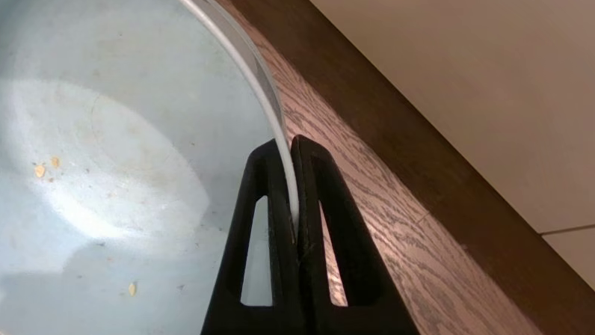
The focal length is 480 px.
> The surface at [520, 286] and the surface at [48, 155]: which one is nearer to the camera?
The surface at [48, 155]
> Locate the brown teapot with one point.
Brown teapot not visible
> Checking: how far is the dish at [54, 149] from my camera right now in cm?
15.4 cm
